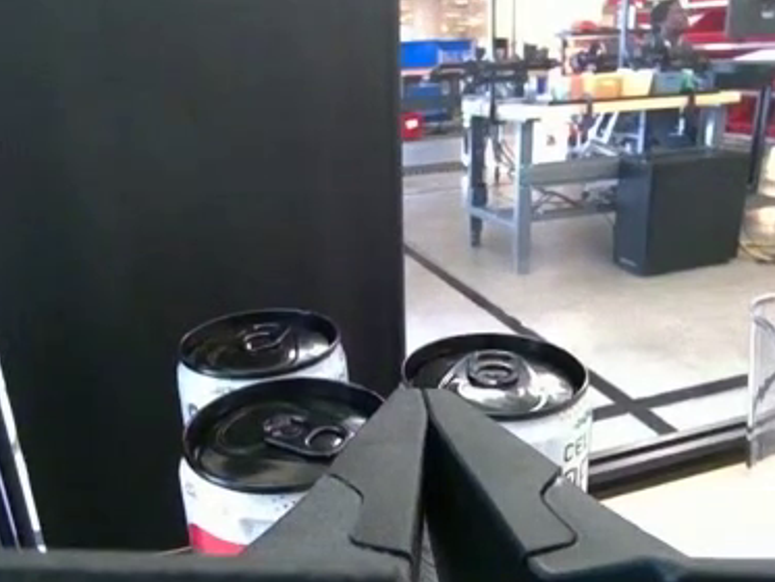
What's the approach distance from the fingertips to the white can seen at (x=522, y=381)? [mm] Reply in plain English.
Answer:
Looking down the gripper's axis, the fingertips are behind the white can seen at (x=522, y=381) by 82 mm.
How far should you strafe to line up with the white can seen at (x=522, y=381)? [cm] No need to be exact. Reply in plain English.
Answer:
I need to move sideways to line up with the white can seen at (x=522, y=381), and the move is 4 cm to the right.
